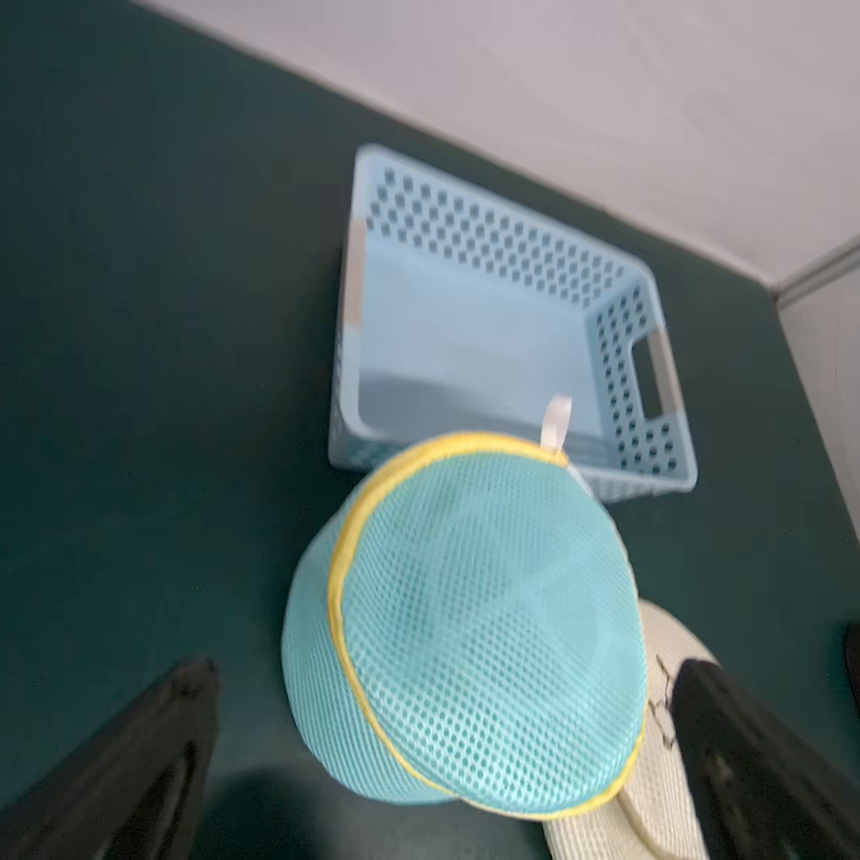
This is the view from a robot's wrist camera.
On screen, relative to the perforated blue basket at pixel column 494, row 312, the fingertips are lower.
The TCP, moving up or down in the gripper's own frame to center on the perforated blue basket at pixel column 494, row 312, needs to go 4.0 cm down.
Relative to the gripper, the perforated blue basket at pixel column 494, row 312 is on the right.
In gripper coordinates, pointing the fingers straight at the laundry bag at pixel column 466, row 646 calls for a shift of 0.7 cm right and 5.6 cm down.
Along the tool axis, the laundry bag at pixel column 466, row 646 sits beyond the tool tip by 5.5 cm.
